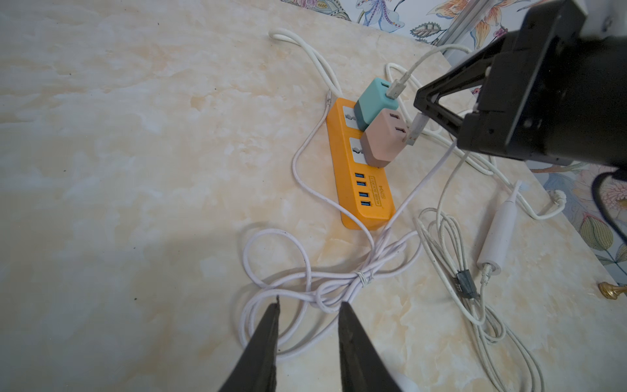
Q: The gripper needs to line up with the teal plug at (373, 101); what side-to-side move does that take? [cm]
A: 6.9 to the right
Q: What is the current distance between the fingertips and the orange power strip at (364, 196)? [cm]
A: 14.6
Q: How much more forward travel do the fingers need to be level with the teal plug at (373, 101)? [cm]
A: 19.6
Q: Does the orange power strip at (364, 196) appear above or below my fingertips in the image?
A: above
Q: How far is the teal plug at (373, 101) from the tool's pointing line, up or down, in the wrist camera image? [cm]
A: 6.1 up
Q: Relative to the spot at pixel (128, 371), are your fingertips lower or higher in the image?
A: higher
